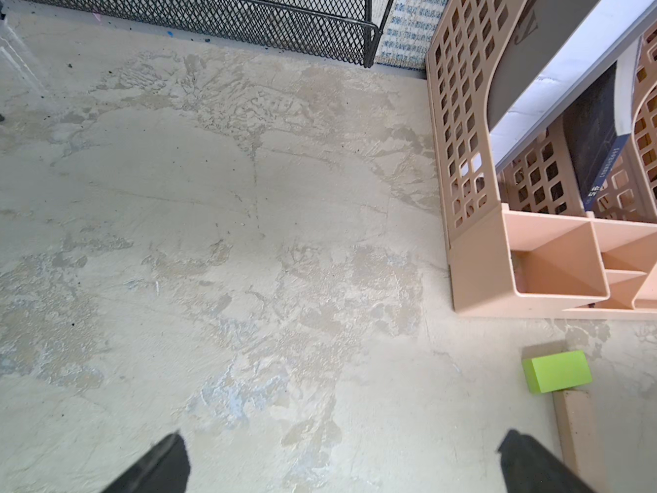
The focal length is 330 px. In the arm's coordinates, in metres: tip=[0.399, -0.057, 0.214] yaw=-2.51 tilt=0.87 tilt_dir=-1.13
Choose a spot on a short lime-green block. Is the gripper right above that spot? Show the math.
Short lime-green block: pixel (557, 371)
Spot straight below the gripper: (306, 422)
Offset right in the picture ≈ 0.233 m
Offset up in the picture ≈ 0.037 m
Picture right, in the arm's axes = (cos(yaw), sin(yaw)) = (cos(-2.51), sin(-2.51)) = (-0.807, -0.590)
Picture up, in the arm's axes = (-sin(yaw), cos(yaw)) = (0.590, -0.807)
Move = offset right * picture right + offset up * picture up = 0.233 * (-0.807, -0.590) + 0.037 * (0.590, -0.807) = (-0.166, -0.167) m
Goal = tip + move = (0.399, -0.057) + (-0.166, -0.167) = (0.233, -0.224) m
Length of the move = sqrt((-0.166)^2 + (-0.167)^2) = 0.235 m
Lined up (within 0.02 m)? 0.235 >= 0.02, so no
